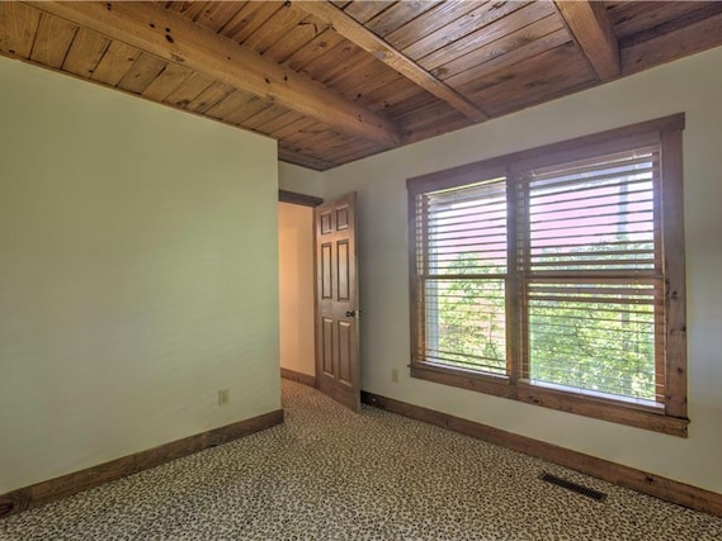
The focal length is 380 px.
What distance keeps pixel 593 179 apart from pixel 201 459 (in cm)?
330

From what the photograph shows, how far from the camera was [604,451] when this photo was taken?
2428 mm

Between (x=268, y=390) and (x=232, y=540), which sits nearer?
(x=232, y=540)

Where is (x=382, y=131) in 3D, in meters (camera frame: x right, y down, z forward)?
(0.19, -1.22, 3.30)

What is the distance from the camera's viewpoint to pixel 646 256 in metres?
2.30

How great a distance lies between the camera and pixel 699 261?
213 cm

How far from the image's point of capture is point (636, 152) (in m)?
2.35

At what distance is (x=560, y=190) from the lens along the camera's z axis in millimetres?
2628

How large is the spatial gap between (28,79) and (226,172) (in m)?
1.27

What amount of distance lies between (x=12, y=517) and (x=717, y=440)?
3838 mm

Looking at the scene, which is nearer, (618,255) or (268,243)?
(618,255)

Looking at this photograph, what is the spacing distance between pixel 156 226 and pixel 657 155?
3.25 meters

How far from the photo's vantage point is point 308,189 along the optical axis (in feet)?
13.9

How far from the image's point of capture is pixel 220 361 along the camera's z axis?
9.74 ft

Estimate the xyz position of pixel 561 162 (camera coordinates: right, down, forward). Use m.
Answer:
(1.37, -0.74, 2.62)

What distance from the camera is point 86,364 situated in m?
2.32

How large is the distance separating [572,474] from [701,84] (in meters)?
2.44

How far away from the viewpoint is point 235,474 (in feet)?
8.11

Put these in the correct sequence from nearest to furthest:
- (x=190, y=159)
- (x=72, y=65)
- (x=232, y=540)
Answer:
(x=232, y=540) < (x=72, y=65) < (x=190, y=159)

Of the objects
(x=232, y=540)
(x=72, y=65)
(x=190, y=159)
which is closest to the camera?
(x=232, y=540)

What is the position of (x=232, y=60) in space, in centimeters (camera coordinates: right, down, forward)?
(-76, -125, 223)

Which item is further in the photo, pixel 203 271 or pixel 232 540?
pixel 203 271

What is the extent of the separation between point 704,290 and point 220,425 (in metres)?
3.31
